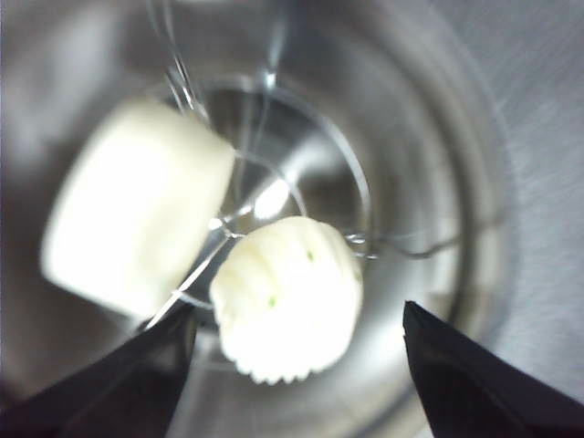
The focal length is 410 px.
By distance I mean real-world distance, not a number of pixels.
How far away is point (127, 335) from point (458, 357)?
0.624 ft

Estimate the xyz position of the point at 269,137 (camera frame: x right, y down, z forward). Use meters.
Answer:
(-0.016, -0.044, 0.226)

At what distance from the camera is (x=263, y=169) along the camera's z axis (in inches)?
9.05

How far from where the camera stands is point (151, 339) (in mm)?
97

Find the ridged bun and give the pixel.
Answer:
[286,297]

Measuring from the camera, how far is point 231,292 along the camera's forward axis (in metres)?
0.132

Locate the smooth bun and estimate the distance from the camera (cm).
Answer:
(137, 204), 11.3 cm

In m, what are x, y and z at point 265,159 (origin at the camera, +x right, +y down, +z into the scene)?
(-0.019, -0.033, 0.228)

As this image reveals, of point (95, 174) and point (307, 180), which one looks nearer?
point (95, 174)

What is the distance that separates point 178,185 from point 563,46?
0.746 feet

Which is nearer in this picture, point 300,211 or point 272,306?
point 272,306

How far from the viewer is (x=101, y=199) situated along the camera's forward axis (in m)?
0.110

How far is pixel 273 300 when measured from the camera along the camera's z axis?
0.129 meters

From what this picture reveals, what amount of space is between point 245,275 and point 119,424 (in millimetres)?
59

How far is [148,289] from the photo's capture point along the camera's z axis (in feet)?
0.391

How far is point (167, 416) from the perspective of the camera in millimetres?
102

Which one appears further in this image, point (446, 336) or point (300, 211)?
point (300, 211)

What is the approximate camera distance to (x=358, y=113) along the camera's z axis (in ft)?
0.719

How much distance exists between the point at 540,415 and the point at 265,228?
9.5 centimetres
